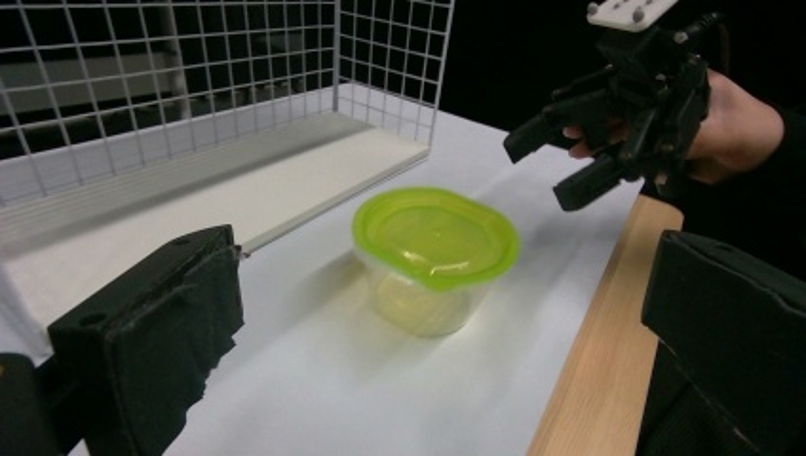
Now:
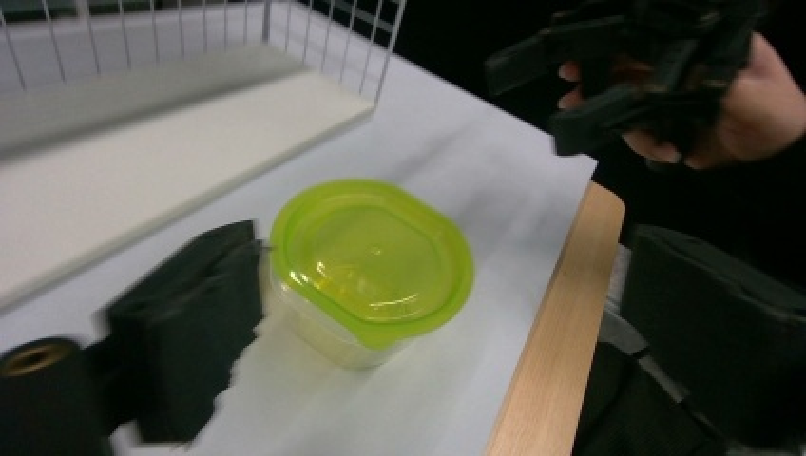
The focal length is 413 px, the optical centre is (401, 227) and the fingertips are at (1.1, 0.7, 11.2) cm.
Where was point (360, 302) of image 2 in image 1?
[427, 266]
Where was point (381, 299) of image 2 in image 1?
[443, 264]
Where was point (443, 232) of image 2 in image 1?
[490, 219]
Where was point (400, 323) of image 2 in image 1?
[459, 277]
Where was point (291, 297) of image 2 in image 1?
[372, 263]
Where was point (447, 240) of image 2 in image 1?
[494, 224]
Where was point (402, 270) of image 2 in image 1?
[458, 245]
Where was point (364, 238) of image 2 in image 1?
[426, 226]
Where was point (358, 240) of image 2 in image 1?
[421, 228]
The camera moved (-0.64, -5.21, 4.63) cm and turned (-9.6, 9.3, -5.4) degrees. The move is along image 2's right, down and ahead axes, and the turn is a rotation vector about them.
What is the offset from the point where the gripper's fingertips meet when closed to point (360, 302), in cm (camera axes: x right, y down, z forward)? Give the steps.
In image 1: (427, 266)
Lens distortion: small
Without the rotation = (427, 266) rotated by (9.6, -9.3, 5.4) degrees = (359, 196)
Disparity in y = 196 - 302 = -106 px
Pixels from centre = 196 - 227 = -31 px
Depth = (focal length * move down - pixels from centre * move ahead) / disparity = (413 * (-5.21) - (-31) * 4.63) / (-106) = (-2151.73 - (-143.53)) / (-106) = -2008.2 / (-106) = 18.9 cm
Right of the camera = (x - centre x) * depth / focal length = (360 - 401) * 18.9 / 413 = -1.9 cm
Down from the camera = (y - centre y) * depth / focal length = (302 - 227) * 18.9 / 413 = 3.4 cm
Offset = (right, down, depth) - fingertips = (-1.9, 3.4, 18.9) - (1.1, 0.7, 11.2) = (-3.0, 2.7, 7.7) cm
Between the fingers? no
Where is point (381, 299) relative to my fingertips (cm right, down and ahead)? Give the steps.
In image 1: (443, 264)
Lens distortion: small
Without the rotation = (443, 264) rotated by (9.6, -9.3, 5.4) degrees = (375, 195)
Disparity in y = 195 - 299 = -104 px
Pixels from centre = 195 - 227 = -32 px
Depth = (focal length * move down - pixels from centre * move ahead) / disparity = (413 * (-5.21) - (-32) * 4.63) / (-104) = (-2151.73 - (-148.16)) / (-104) = -2003.57 / (-104) = 19.3 cm
Right of the camera = (x - centre x) * depth / focal length = (381 - 401) * 19.3 / 413 = -0.9 cm
Down from the camera = (y - centre y) * depth / focal length = (299 - 227) * 19.3 / 413 = 3.4 cm
Offset = (right, down, depth) - fingertips = (-0.9, 3.4, 19.3) - (1.1, 0.7, 11.2) = (-2.0, 2.7, 8.1) cm
Between the fingers? no
